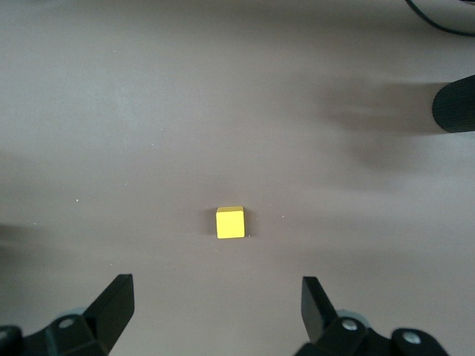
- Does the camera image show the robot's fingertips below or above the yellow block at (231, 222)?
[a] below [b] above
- a
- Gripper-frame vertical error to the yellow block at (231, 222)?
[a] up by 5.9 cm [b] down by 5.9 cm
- b
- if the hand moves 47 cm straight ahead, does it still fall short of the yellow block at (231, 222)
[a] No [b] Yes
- a
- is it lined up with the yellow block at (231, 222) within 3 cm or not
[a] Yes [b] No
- b
